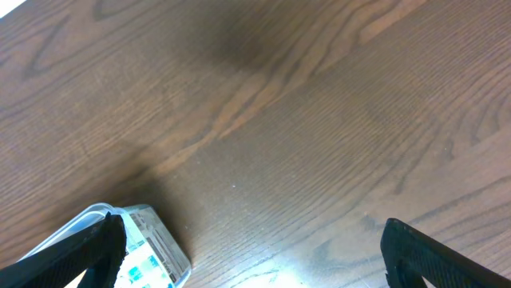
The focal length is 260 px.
Along the approach direction, how far is the container near (x=155, y=267) past the fingertips? Use a full sentence.
Answer:
The forward offset of the container near (x=155, y=267) from the gripper's fingertips along the approach axis is 123 millimeters.
left shift needed to align gripper with the container near (x=155, y=267)? Answer yes or no.
Answer:
yes
In the wrist cam view, is the container near (x=155, y=267) up or down from where the gripper points, and by how much? Use a full sentence.
Answer:
Measured in the wrist cam image, the container near (x=155, y=267)'s vertical distance from the end effector's aim line is 164 millimeters down.
